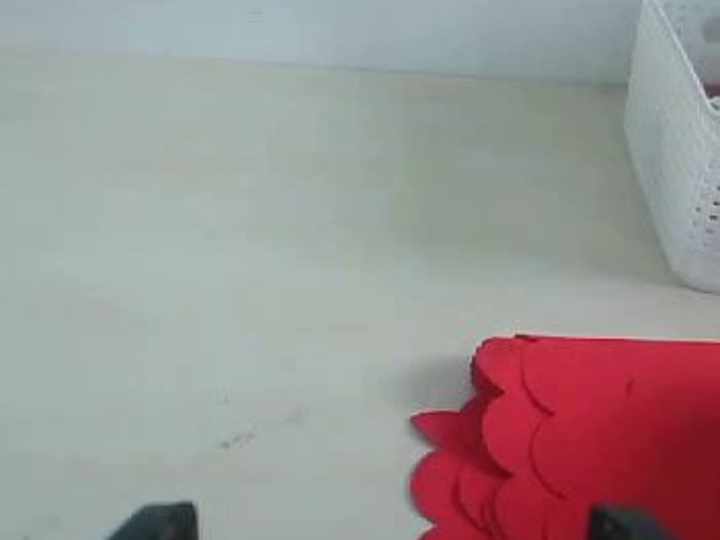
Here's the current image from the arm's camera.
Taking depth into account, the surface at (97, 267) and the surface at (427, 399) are 168 millimeters apart.
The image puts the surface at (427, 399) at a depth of 404 millimeters.
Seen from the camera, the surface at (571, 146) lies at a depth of 600 millimeters.
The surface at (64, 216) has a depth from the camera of 501 millimeters.
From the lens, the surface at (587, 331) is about 449 millimeters away.
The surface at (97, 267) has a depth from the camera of 466 millimeters.
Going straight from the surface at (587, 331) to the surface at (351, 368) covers 111 millimeters.
